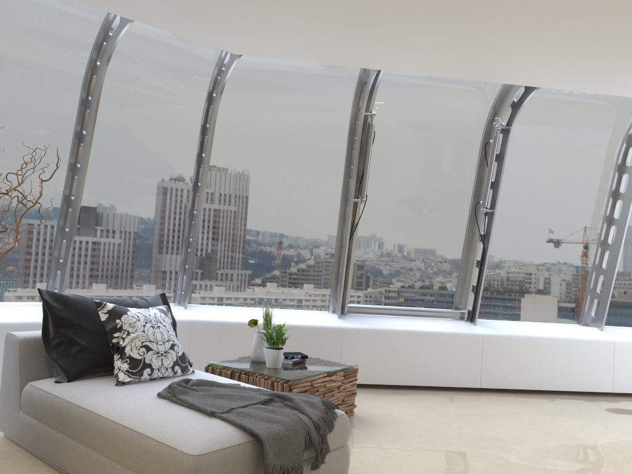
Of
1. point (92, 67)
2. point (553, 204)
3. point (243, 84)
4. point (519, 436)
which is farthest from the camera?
point (553, 204)

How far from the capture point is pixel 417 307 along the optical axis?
6.17 meters

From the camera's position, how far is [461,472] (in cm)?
350

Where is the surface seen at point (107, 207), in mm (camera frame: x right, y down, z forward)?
(-1983, -285, 5210)

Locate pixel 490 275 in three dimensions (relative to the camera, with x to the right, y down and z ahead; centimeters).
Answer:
(201, 44, 631)

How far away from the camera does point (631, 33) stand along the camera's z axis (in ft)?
11.7

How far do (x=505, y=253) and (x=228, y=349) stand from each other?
3.27 m

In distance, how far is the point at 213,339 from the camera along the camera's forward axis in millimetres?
5512

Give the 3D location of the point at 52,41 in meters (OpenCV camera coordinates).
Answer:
(-2.15, -1.60, 4.46)

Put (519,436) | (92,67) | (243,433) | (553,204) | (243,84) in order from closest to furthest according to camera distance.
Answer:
(243,433) → (519,436) → (92,67) → (243,84) → (553,204)

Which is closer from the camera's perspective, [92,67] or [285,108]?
[92,67]

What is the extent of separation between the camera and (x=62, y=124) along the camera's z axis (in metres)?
4.76

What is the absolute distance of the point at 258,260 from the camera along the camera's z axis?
5970 millimetres

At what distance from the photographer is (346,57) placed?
169 inches

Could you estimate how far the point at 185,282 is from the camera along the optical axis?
5.92 meters

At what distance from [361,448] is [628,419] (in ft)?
9.53

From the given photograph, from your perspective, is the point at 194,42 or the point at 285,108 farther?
the point at 285,108

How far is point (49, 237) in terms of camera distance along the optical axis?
4.98 meters

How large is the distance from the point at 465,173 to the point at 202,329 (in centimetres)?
325

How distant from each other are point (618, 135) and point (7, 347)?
6.16 m

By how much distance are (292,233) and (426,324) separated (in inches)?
69.5

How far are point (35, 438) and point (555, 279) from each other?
18.1 feet

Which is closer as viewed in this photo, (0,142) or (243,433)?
(243,433)
